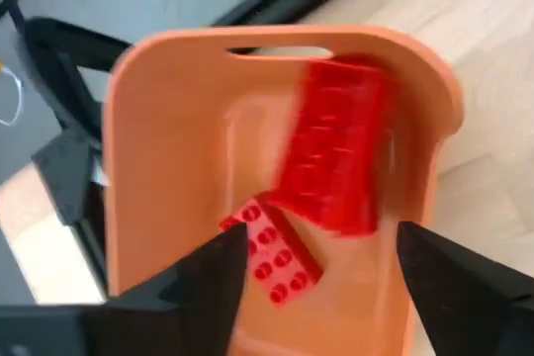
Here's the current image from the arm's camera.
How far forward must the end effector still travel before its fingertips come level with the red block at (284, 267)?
5.5 cm.

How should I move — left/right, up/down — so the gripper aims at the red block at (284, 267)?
1.7 cm to the left and 5.1 cm down.

